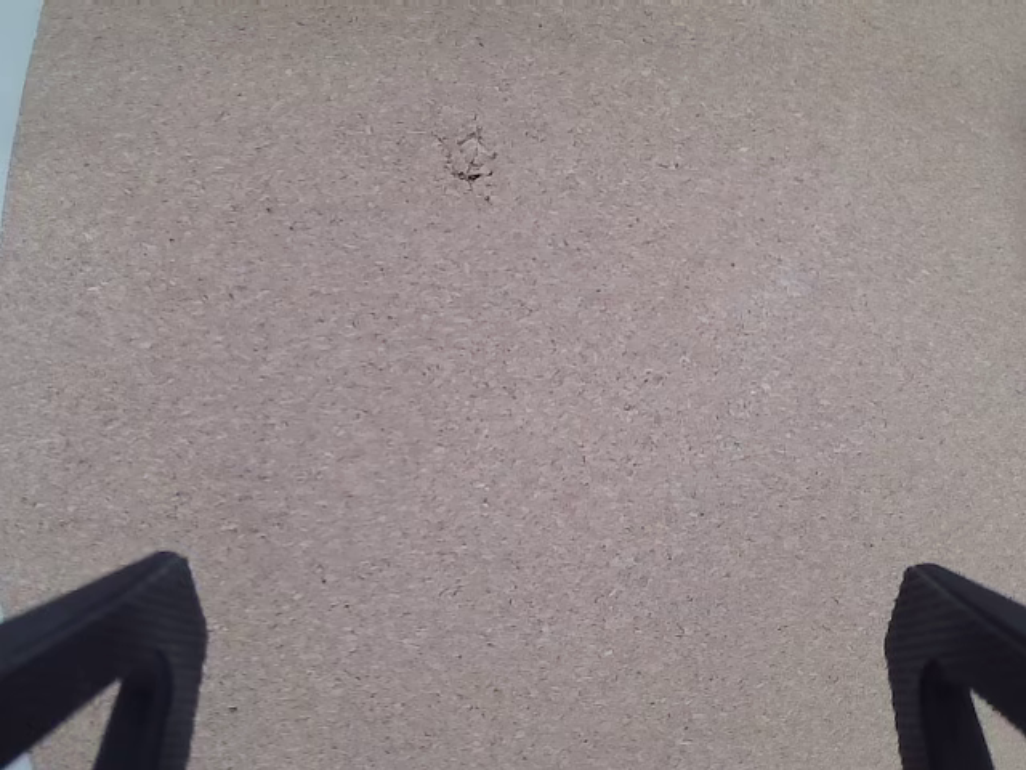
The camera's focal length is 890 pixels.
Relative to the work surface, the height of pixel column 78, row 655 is 12 cm.
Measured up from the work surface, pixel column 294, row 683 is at 0 cm.
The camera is 20 cm above the work surface.
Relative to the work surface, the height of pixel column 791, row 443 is 0 cm.
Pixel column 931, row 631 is 13 cm above the work surface.
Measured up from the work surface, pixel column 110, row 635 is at 12 cm.
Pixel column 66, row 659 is 12 cm above the work surface.
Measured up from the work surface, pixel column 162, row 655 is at 10 cm.
